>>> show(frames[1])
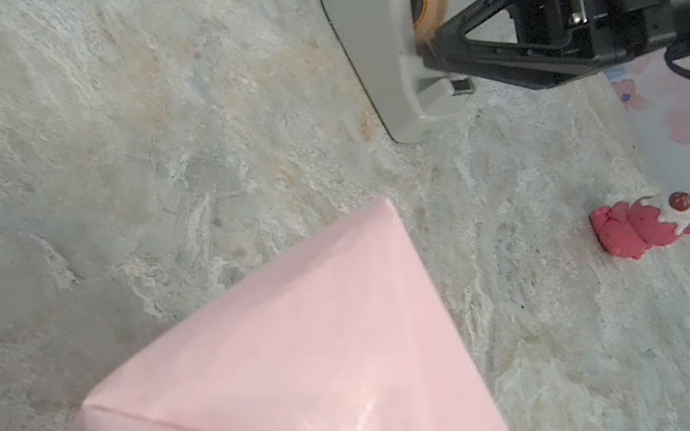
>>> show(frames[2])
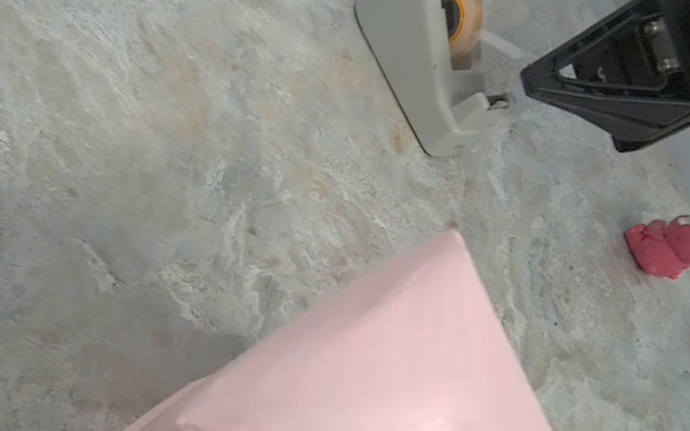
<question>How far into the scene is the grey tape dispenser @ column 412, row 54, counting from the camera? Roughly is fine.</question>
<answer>From the lens, the grey tape dispenser @ column 412, row 54 is about 38 centimetres away.</answer>
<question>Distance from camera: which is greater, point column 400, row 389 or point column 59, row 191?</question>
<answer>Between point column 400, row 389 and point column 59, row 191, the greater distance from the camera belongs to point column 59, row 191.</answer>
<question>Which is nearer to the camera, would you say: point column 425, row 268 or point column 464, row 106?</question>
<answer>Comparing point column 425, row 268 and point column 464, row 106, the smaller distance from the camera belongs to point column 425, row 268.</answer>
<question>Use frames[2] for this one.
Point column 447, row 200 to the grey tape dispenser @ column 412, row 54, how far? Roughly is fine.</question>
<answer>Measured point to point, point column 447, row 200 and the grey tape dispenser @ column 412, row 54 are 9 centimetres apart.</answer>
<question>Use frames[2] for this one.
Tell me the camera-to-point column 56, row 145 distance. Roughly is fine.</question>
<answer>From where the picture was taken, point column 56, row 145 is about 23 centimetres away.</answer>
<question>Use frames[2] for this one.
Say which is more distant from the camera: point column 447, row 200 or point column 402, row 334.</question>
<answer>Between point column 447, row 200 and point column 402, row 334, the greater distance from the camera belongs to point column 447, row 200.</answer>
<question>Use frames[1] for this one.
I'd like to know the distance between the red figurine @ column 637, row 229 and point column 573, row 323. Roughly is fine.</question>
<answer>Going straight from the red figurine @ column 637, row 229 to point column 573, row 323 covers 10 centimetres.</answer>
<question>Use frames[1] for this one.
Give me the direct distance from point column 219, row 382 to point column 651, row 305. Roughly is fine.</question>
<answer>The distance separating point column 219, row 382 and point column 651, row 305 is roughly 48 centimetres.</answer>
